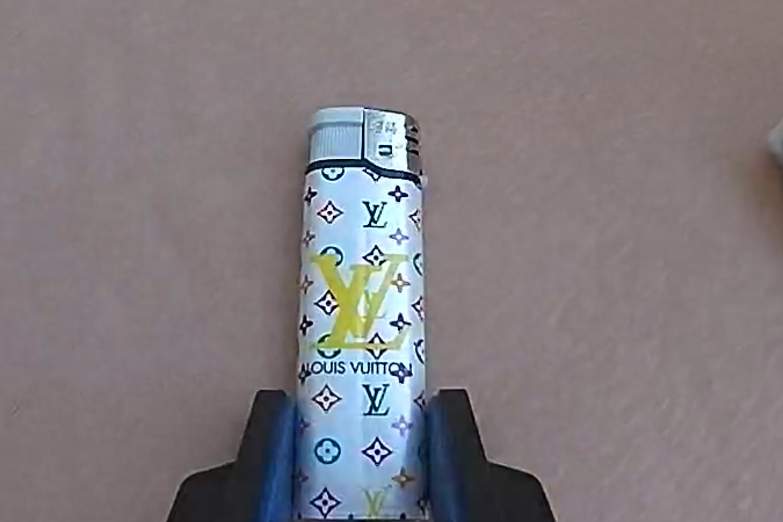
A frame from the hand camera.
1. To blur out the part of the pink table cover located at column 124, row 75 for privacy, which half of the image should I blur, right or left?
Left
2. Which way should a virtual pan shift the view, right or left, so that the pink table cover located at column 124, row 75 drifts toward the centre?
Left
